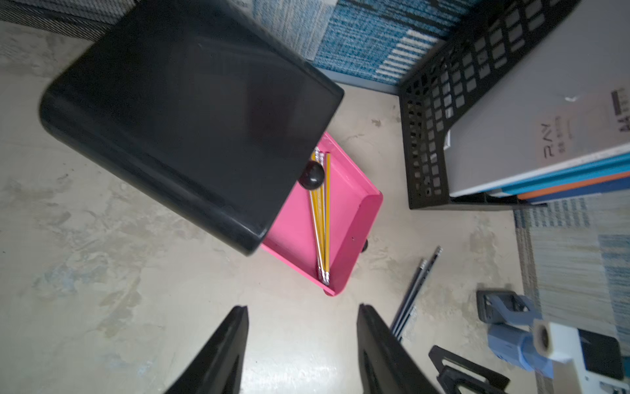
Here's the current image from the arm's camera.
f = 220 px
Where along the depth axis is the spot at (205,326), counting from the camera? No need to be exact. 12 inches
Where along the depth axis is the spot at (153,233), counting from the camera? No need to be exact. 12 inches
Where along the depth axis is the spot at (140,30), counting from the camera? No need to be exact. 7 inches
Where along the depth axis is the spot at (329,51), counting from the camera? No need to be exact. 17 inches
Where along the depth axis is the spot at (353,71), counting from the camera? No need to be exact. 18 inches
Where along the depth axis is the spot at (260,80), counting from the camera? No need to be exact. 8 inches
